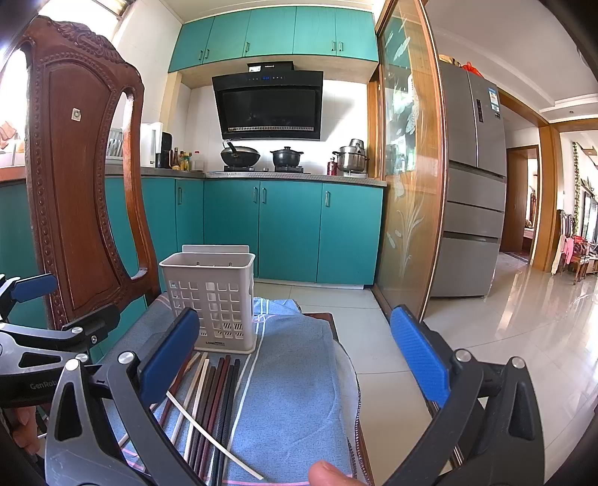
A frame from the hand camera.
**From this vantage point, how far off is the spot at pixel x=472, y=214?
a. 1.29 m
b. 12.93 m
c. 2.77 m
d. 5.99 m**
a

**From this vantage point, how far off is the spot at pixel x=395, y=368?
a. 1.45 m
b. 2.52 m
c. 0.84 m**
c

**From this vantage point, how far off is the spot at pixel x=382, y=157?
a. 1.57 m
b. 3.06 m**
a

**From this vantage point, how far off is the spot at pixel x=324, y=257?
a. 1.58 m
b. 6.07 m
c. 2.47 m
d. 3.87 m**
a

